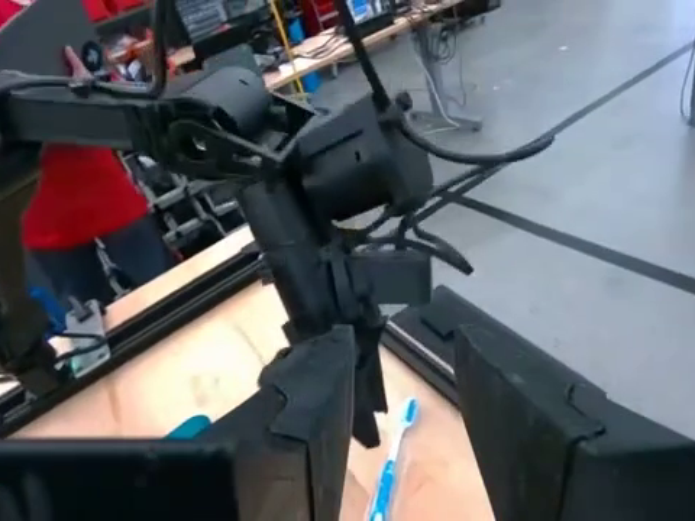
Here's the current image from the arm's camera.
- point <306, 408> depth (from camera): 0.07 m
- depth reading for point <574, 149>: 2.38 m
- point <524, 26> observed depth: 4.27 m
